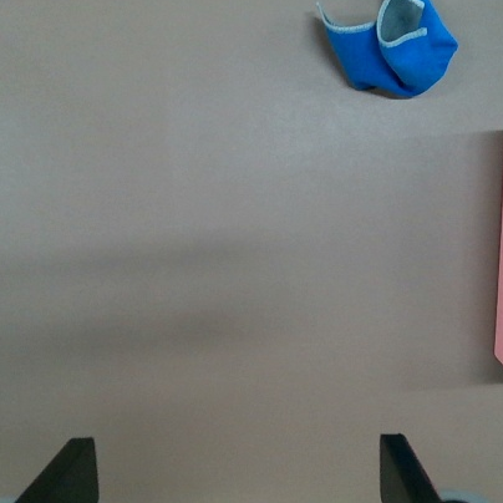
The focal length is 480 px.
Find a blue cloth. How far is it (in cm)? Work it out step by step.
Position in the image: (400, 54)
Endpoints: (341, 63), (439, 16)
Span in the image = sqrt((439 - 341)^2 + (63 - 16)^2) = 109 px
Actual span: about 11.9 cm
Distance from the camera = focal length * actual span / span in the image = 480 * 11.9 / 109 = 52.4 cm
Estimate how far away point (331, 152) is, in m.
0.597
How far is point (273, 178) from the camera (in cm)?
60.2
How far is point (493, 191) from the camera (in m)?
0.607
